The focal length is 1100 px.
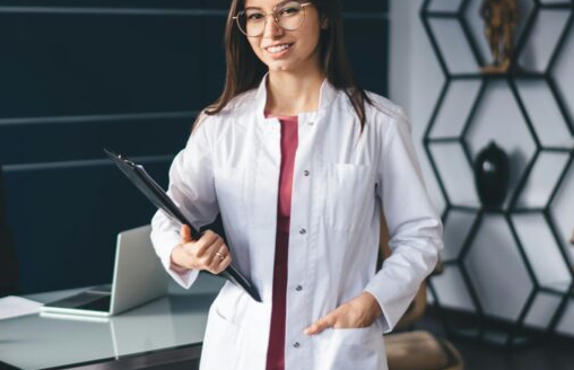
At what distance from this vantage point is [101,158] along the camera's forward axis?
513 cm

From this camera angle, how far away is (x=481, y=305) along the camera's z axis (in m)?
5.71

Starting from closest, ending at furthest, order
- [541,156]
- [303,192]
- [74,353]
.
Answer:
1. [303,192]
2. [74,353]
3. [541,156]

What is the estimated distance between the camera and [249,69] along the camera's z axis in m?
1.95

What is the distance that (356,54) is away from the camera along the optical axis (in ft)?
19.5

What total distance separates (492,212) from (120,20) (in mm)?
2034

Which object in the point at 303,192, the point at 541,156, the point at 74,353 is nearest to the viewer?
the point at 303,192

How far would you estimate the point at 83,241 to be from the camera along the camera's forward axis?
506 centimetres

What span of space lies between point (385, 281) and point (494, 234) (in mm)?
3958

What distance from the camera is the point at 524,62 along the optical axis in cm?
548

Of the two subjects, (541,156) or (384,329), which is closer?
(384,329)

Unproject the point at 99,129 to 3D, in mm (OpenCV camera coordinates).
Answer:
(-874, -262, 5074)

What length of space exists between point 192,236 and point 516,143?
13.1 ft

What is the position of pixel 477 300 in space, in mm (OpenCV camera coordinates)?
(942, 576, 5579)

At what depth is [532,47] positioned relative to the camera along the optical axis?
5.43m

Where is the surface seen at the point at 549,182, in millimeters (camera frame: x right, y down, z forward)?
(1252, -15, 5390)

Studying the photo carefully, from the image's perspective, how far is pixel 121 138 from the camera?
16.9ft

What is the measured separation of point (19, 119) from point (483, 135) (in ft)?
7.72

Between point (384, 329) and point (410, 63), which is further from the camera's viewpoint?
point (410, 63)

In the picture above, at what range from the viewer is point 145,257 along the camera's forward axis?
2880 mm

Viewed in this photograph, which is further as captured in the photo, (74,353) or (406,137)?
(74,353)

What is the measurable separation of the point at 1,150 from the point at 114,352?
2565 millimetres

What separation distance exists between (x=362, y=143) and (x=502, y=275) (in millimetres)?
3947
